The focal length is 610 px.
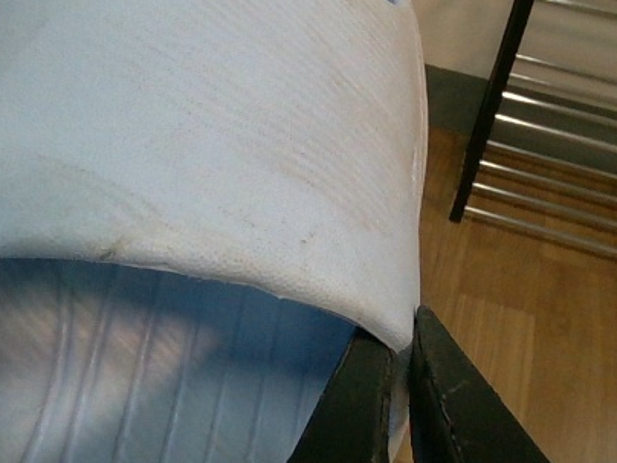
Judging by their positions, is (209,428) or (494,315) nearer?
(209,428)

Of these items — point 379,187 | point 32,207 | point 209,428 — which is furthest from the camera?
point 209,428

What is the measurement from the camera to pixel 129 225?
71 mm

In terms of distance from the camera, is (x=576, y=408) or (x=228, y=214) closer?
(x=228, y=214)

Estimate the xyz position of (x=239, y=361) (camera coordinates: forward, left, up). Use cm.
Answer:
(12.6, 1.4, -2.6)

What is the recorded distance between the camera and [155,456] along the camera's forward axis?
0.116 m

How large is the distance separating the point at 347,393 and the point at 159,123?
4.2cm

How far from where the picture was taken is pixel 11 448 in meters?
0.110

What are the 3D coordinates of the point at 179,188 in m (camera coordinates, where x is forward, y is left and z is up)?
(0.076, 0.016, 0.005)

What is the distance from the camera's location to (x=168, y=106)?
3.21 inches

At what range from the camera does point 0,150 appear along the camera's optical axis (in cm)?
7.6

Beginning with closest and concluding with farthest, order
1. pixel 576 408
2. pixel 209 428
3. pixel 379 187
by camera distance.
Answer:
pixel 379 187
pixel 209 428
pixel 576 408

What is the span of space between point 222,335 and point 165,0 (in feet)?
0.221

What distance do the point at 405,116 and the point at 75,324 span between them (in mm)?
75

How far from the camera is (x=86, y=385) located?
4.68 inches

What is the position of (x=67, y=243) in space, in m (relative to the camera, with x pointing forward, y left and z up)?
(0.071, 0.027, -0.001)

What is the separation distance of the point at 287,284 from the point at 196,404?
0.180 feet

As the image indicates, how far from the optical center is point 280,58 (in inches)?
3.70

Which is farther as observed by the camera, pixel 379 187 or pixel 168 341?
pixel 168 341

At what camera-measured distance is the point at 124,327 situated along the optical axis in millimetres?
125

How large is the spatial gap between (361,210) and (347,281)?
0.013m

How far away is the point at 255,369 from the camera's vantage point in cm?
12.4

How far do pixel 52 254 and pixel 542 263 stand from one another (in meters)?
0.798
